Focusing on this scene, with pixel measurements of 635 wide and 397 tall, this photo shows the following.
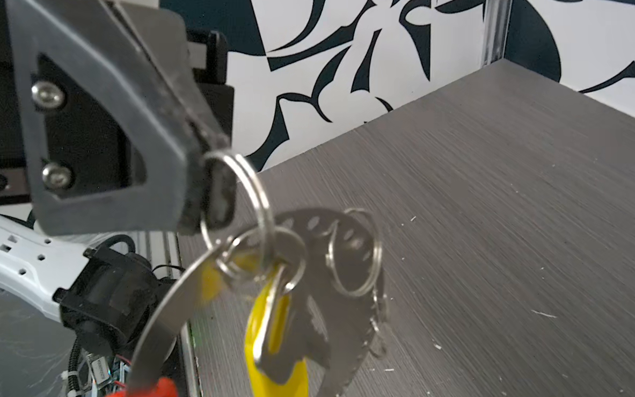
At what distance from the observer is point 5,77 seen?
0.10 metres

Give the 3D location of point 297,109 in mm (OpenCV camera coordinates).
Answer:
(-41, -159, 707)

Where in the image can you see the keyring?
(345, 334)

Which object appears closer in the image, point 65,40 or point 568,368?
point 65,40

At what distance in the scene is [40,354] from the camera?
0.47 meters

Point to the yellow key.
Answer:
(278, 391)

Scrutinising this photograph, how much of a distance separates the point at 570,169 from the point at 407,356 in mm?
352

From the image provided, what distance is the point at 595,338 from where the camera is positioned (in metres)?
0.36

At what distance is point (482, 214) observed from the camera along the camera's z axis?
49.6 centimetres

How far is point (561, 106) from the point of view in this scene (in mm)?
622

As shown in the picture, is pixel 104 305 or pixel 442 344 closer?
pixel 104 305

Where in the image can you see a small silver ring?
(245, 200)

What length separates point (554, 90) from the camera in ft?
2.14

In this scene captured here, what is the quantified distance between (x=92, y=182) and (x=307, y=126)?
0.64 meters

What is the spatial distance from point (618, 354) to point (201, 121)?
0.44m

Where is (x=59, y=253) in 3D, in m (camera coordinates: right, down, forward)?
(-0.259, 0.052, 0.353)

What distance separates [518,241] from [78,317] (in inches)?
19.59

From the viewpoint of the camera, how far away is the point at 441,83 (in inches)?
31.98

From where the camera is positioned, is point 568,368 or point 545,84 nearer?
point 568,368

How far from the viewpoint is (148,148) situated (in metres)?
0.07
